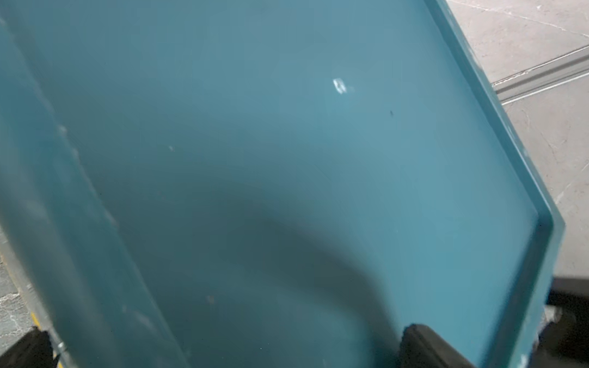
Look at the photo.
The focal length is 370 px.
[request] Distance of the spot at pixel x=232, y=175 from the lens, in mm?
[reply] 81 mm
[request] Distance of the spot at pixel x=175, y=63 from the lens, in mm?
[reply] 74 mm
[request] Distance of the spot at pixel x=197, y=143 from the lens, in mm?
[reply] 76 mm
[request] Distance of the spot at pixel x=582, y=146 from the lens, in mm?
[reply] 739 mm
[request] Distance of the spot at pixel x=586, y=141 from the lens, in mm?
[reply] 735 mm
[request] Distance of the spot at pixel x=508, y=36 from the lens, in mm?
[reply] 672 mm
